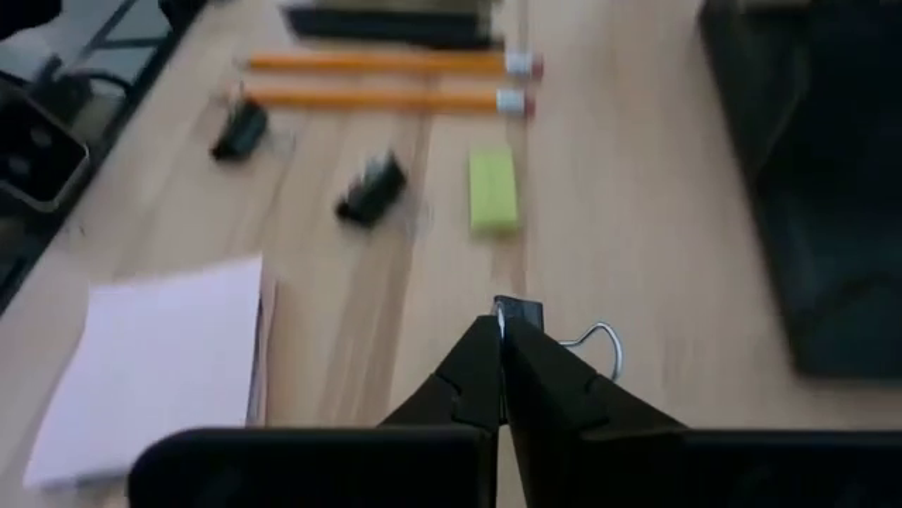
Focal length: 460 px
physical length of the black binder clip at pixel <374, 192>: 3cm
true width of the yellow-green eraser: 2cm
